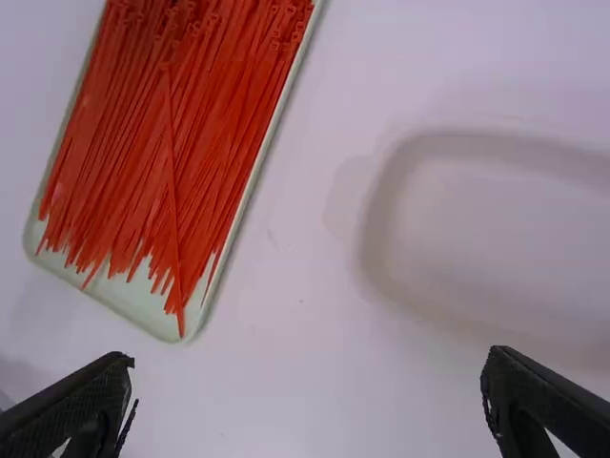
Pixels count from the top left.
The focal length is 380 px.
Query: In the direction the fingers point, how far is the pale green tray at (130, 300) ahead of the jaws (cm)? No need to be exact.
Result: 23 centimetres
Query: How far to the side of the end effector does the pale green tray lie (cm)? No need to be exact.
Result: 18 centimetres to the left
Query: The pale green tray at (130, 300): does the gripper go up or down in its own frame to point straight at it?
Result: down
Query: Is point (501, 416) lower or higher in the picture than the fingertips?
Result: lower
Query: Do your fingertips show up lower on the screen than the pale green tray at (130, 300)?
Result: yes
